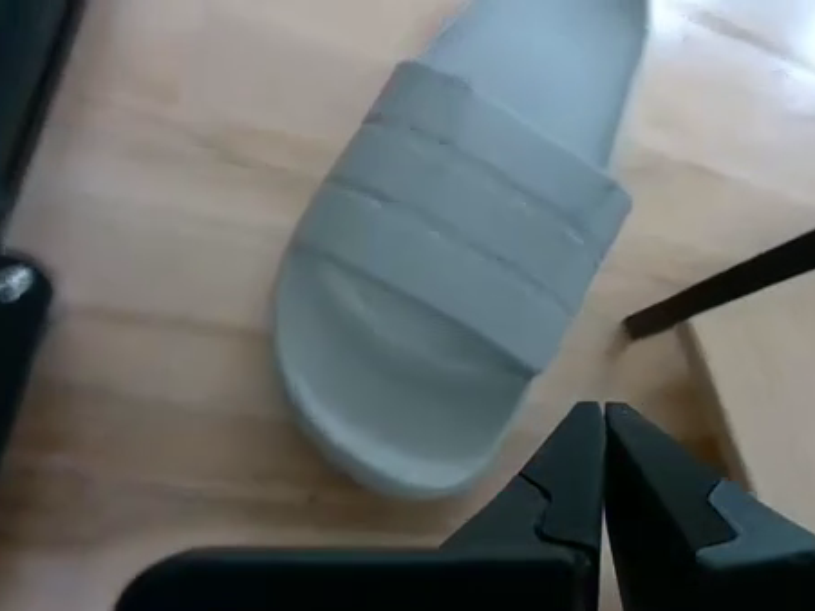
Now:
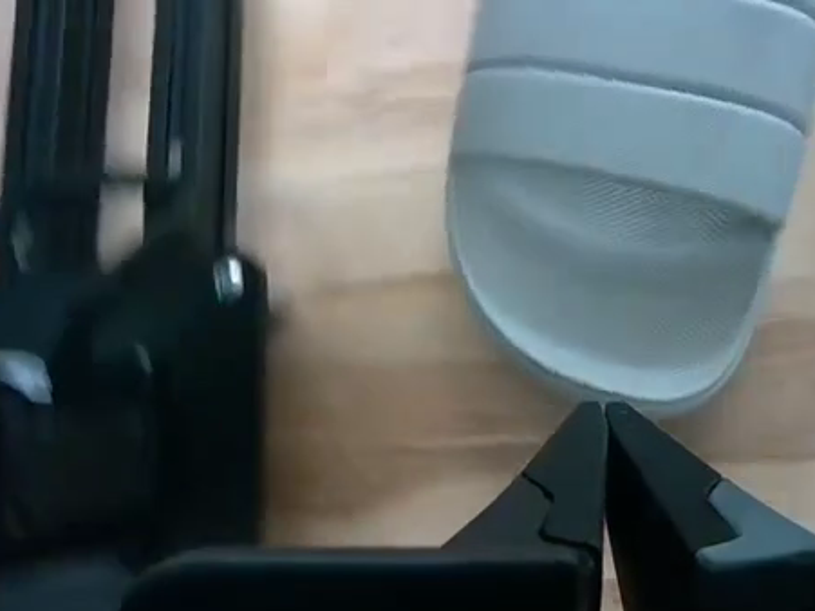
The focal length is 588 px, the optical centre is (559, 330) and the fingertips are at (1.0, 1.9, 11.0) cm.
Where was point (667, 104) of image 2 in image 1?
[484, 268]
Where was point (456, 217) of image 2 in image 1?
[284, 291]
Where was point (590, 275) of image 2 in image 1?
[387, 370]
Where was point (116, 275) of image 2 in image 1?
out of view
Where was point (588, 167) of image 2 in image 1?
[409, 293]
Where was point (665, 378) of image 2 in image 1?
[428, 469]
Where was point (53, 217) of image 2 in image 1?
out of view
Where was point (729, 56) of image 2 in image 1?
[534, 251]
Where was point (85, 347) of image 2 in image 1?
out of view
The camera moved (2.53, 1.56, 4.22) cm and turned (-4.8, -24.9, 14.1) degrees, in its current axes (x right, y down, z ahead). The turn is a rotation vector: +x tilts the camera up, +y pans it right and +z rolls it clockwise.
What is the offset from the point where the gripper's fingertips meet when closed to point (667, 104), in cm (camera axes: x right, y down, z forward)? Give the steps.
In image 1: (484, 268)
Lens distortion: small
With the camera's turn undone = (484, 268) rotated by (4.8, 24.9, -14.1) degrees = (724, 203)
Parallax in y = 203 - 104 = 99 px
Pixels from centre = 203 - 330 = -127 px
Depth = (focal length · move down - pixels from centre · move ahead) / parallax = (588 · 1.56 - (-127) · 4.22) / 99 = (917.28 - (-535.94)) / 99 = 1453.22 / 99 = 14.7 cm
Right of the camera = (x - centre x) · depth / focal length = (667 - 559) · 14.7 / 588 = 2.7 cm
Down from the camera = (y - centre y) · depth / focal length = (104 - 330) · 14.7 / 588 = -5.6 cm
Offset = (right, down, depth) - fingertips = (2.7, -5.6, 14.7) - (1.0, 1.9, 11.0) = (1.7, -7.5, 3.7) cm
Would closing now pinch that exact spot? no
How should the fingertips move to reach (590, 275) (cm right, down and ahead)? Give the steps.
In image 1: (387, 370)
Lens distortion: small
With the camera's turn undone = (387, 370) rotated by (4.8, 24.9, -14.1) degrees = (654, 328)
Parallax in x = 654 - 590 = 64 px
Pixels from centre = 654 - 559 = 95 px
Depth = (focal length · move right - pixels from centre · move ahead) / parallax = (588 · 2.53 - 95 · 4.22) / 64 = (1487.64 - 400.9) / 64 = 1086.74 / 64 = 17.0 cm
Right of the camera = (x - centre x) · depth / focal length = (590 - 559) · 17.0 / 588 = 0.9 cm
Down from the camera = (y - centre y) · depth / focal length = (275 - 330) · 17.0 / 588 = -1.6 cm
Offset = (right, down, depth) - fingertips = (0.9, -1.6, 17.0) - (1.0, 1.9, 11.0) = (-0.1, -3.5, 6.0) cm
Would closing now pinch that exact spot? no
